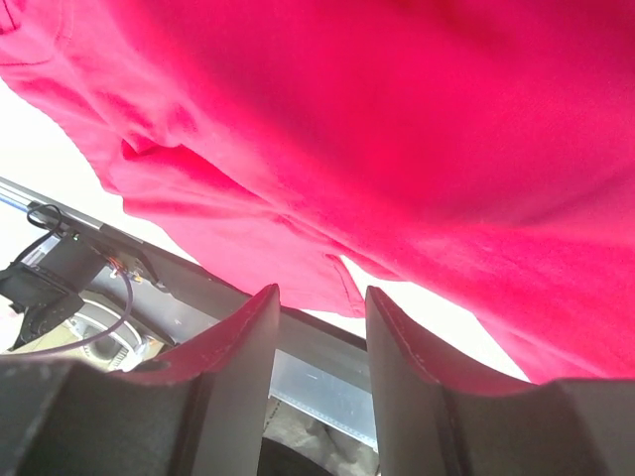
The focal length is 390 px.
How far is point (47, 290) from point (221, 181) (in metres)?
0.352

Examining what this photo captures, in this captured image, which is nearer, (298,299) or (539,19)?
(539,19)

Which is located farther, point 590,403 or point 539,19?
point 539,19

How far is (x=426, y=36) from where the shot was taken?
0.394 ft

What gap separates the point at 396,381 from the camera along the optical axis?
88mm

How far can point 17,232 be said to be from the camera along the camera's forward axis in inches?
21.97

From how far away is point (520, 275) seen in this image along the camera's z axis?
0.608 ft

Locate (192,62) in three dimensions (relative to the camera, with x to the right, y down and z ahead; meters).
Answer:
(-0.055, -0.084, 0.166)

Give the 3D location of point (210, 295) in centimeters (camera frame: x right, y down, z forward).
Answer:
(-12.9, 5.6, 46.3)

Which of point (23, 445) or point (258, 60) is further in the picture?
point (258, 60)

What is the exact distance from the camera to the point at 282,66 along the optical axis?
15.1 cm

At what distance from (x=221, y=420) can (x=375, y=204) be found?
0.134 meters

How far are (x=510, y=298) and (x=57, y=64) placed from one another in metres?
0.285

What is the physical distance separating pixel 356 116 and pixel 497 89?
0.054 meters

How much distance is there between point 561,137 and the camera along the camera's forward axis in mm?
125

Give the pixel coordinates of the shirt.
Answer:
(397, 130)

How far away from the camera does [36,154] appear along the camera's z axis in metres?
0.361

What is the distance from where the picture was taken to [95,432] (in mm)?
38
